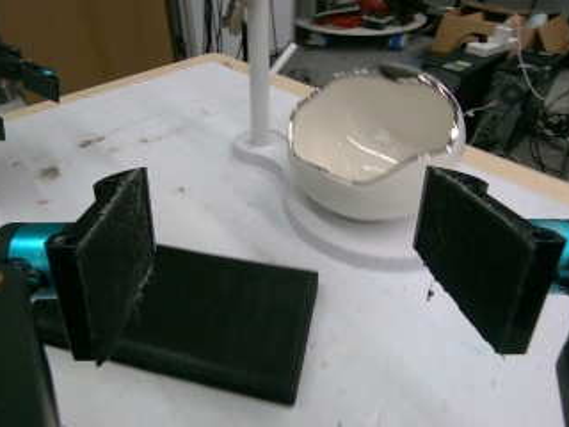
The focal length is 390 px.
Operator: Turning the image 90 degrees counterclockwise, in which half would the bowl at [374, 148] land, top or bottom?
(A) bottom (B) top
Robot: B
Operator: If I add a logo on one half, which half keeps it off the bowl at [374, 148], right or left?
(A) right (B) left
Robot: B
